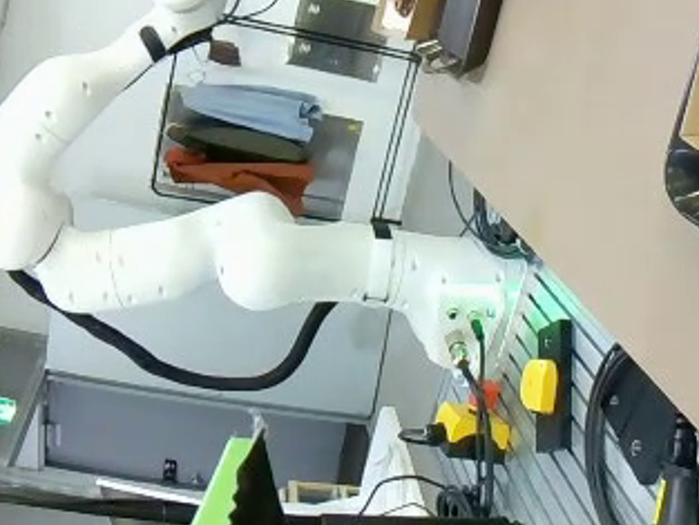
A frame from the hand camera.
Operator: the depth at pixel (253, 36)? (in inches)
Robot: Pixel (253, 36) sits about 175.1 inches away.
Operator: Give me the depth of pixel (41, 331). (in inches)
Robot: 192.6 inches or so.
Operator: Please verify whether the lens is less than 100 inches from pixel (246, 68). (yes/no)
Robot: No.
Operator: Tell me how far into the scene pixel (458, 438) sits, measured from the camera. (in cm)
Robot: 101.2 centimeters, roughly.
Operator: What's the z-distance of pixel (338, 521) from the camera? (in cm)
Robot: 74.8 centimeters or so.
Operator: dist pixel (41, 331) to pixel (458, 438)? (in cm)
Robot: It's about 441.7 centimeters.
